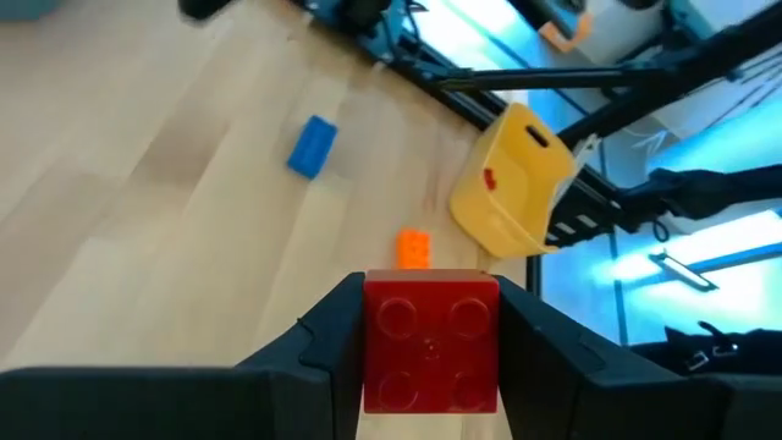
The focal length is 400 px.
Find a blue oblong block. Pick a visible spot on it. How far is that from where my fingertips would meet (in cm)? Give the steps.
Where the fingertips would meet: at (431, 293), depth ≈ 11.0 cm
Blue oblong block: at (319, 133), depth ≈ 42.2 cm
Ahead = object depth - fingertip depth = 42.2 - 11.0 = 31.2 cm
Right of the fingertips ≈ -9.0 cm
Down from the fingertips ≈ -11.5 cm
Distance = √(ahead² + right² + down²) = √(31.2² + (-9.0)² + (-11.5)²) = 34.4 cm
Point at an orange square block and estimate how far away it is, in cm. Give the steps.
Pixel: (413, 238)
Edge pixels: (397, 248), (429, 248)
Span in pixels = 429 - 397 = 32 px
Actual span ≈ 3.7 cm
Depth = focal length × actual span / span in pixels = 400 × 3.7 / 32 = 46.2 cm
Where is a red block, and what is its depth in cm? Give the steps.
Pixel: (430, 307)
Edge pixels: (431, 270), (431, 412)
Span in pixels = 412 - 270 = 142 px
Actual span ≈ 3.4 cm
Depth = focal length × actual span / span in pixels = 400 × 3.4 / 142 = 9.6 cm
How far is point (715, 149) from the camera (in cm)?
327.0
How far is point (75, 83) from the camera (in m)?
0.32
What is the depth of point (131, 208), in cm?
31.5
